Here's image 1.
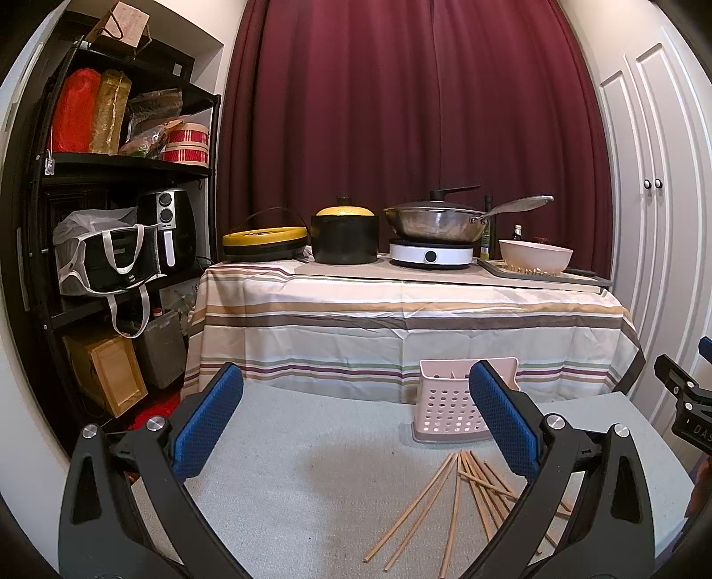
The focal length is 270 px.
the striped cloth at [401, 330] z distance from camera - 62.4 centimeters
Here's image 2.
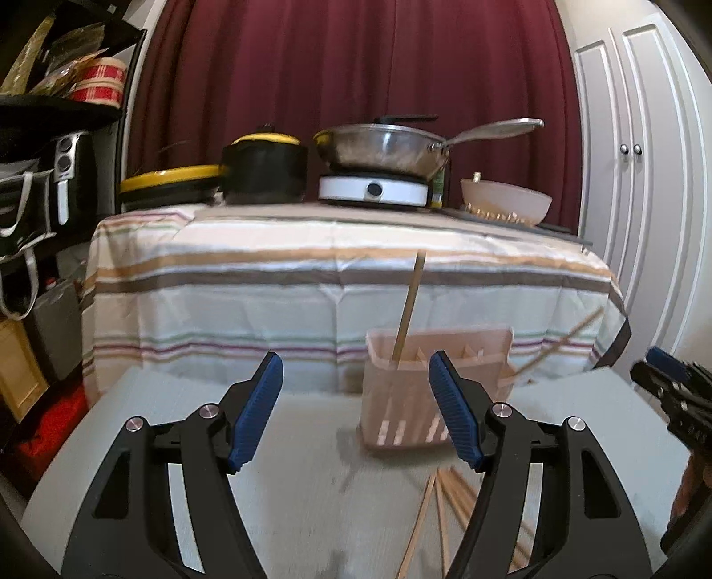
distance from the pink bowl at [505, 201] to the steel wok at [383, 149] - 27.2 centimeters
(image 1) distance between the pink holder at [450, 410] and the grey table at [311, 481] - 25.6 centimeters
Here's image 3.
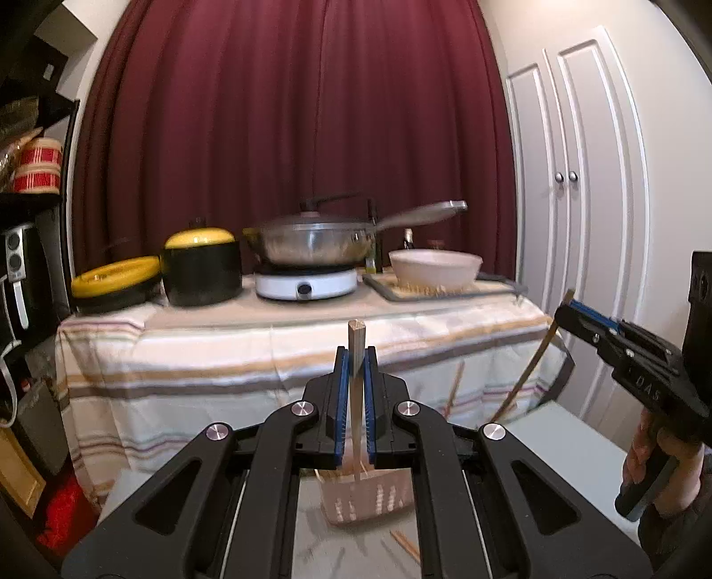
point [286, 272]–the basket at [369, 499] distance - 44.8 centimeters
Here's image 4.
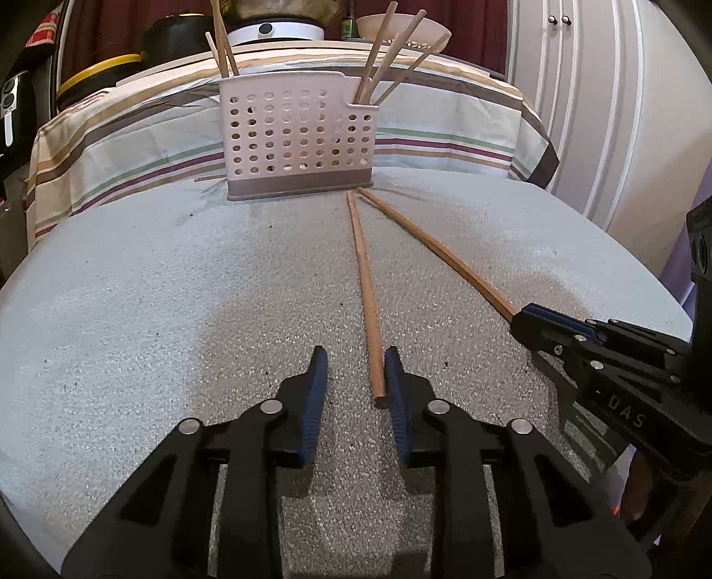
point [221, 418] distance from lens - 10.3 centimeters
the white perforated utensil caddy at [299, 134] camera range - 26.7 centimeters
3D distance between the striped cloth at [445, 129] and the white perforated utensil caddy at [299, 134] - 36.6 centimeters
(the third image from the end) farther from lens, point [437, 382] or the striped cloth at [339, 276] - the striped cloth at [339, 276]
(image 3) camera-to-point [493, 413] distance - 58.0 centimeters
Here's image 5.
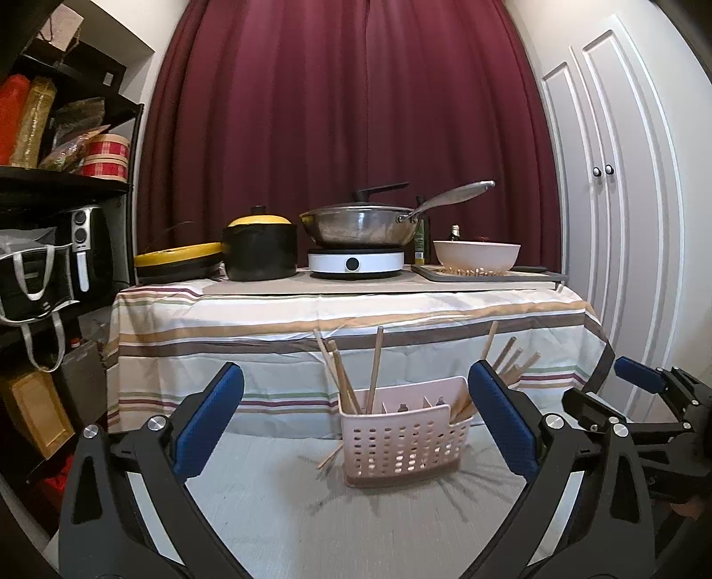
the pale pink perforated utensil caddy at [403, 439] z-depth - 31.7 centimeters
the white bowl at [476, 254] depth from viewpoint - 58.4 centimeters
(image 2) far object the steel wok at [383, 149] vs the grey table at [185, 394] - the steel wok
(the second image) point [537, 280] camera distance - 44.3 centimeters
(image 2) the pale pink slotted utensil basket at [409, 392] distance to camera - 24.9 centimeters
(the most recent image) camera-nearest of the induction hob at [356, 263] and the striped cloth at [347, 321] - the striped cloth
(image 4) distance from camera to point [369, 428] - 10.8 centimeters
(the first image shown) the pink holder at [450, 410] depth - 41.5 centimeters
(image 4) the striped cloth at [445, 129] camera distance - 48.4 centimeters
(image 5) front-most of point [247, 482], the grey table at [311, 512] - the grey table at [311, 512]
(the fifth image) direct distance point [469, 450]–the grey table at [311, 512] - 27.9 centimeters
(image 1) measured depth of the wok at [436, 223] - 67.2 centimeters
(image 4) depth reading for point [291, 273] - 18.7 centimeters
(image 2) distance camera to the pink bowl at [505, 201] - 49.0 centimeters
